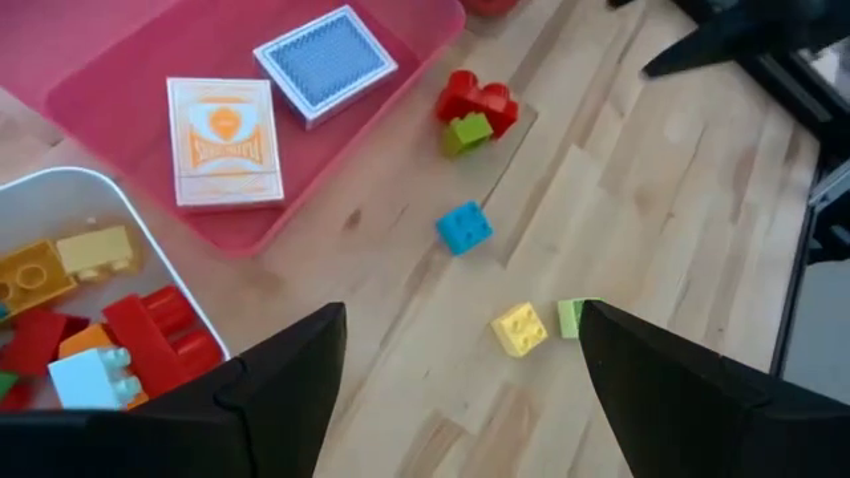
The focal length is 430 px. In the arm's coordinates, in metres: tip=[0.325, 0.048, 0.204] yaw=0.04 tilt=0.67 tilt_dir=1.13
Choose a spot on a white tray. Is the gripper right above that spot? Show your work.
White tray: pixel (55, 211)
Going straight down, the gripper lands at: (338, 336)
Offset right in the picture ≈ -0.162 m
Offset up in the picture ≈ 0.064 m
Picture right, in the arm's axes = (cos(yaw), sin(yaw)) = (cos(0.04), sin(0.04)) = (0.999, 0.040)
Picture up, in the arm's axes = (-sin(yaw), cos(yaw)) = (-0.040, 0.999)
Move = offset right × picture right + offset up × picture up = -0.162 × (0.999, 0.040) + 0.064 × (-0.040, 0.999) = (-0.164, 0.057) m
New position = tip + move = (0.325, 0.048) + (-0.164, 0.057) = (0.161, 0.105) m
Distance to move = √((-0.164)² + 0.057²) = 0.174 m
Lined up (within 0.02 m)? 0.174 ≥ 0.02, so no
